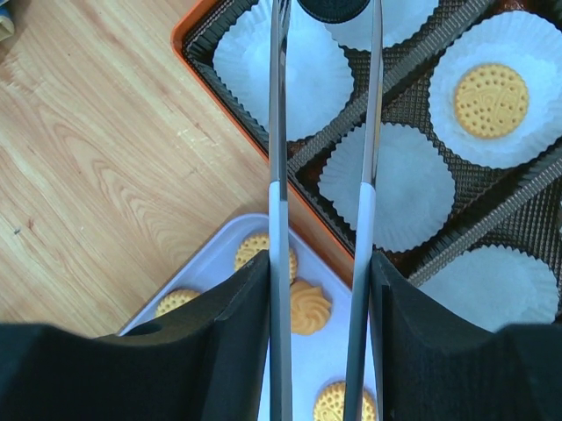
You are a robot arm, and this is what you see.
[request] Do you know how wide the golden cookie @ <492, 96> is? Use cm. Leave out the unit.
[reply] 4.7
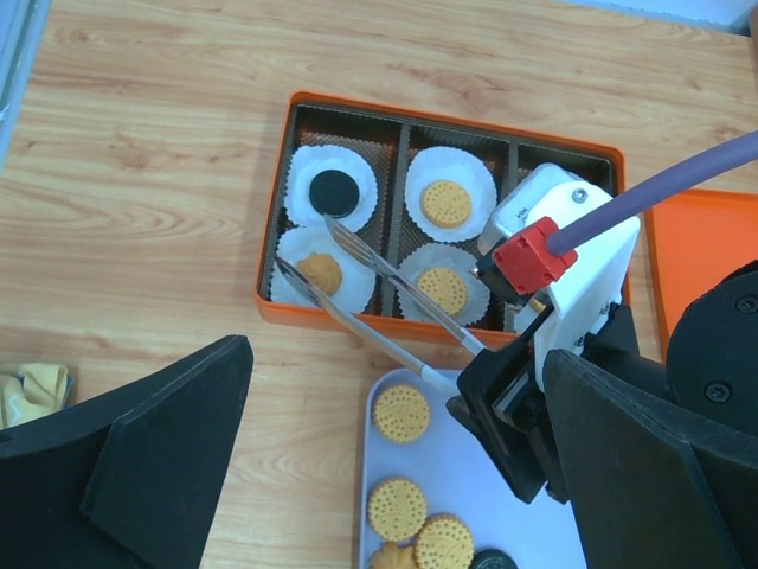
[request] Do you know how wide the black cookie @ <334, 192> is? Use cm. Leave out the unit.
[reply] 4.6
